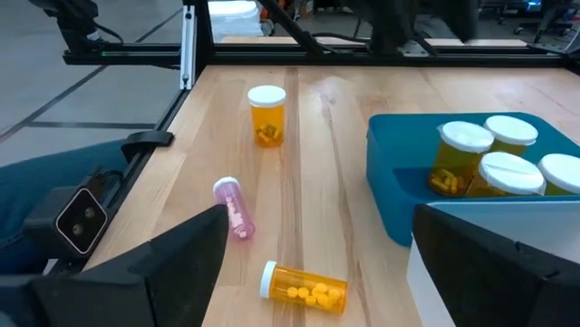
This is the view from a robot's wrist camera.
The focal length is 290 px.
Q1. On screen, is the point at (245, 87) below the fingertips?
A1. no

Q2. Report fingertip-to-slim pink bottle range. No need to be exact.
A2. approx. 0.19 m

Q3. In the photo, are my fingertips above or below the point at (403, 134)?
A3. below

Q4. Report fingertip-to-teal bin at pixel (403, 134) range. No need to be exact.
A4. approx. 0.24 m

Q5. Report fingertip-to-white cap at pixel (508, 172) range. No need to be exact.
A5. approx. 0.21 m

